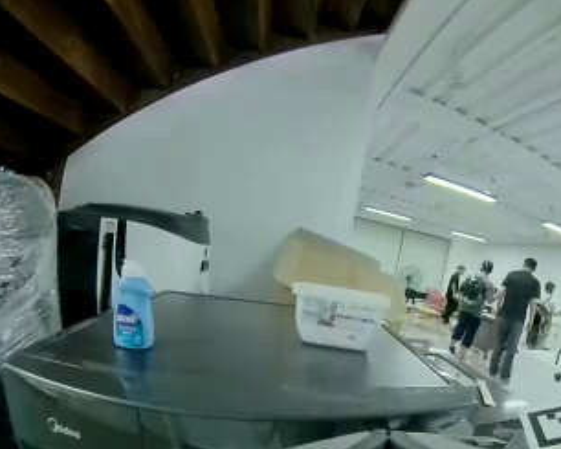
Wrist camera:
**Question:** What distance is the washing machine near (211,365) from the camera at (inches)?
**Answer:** around 12.9 inches

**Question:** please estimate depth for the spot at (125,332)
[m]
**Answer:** around 0.354 meters

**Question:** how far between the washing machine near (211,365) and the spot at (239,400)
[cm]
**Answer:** around 9.0 centimeters

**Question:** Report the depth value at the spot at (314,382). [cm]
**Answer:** around 29.6 centimeters

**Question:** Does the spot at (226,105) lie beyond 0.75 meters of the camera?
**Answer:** yes

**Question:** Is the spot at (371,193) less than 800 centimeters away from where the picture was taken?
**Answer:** yes

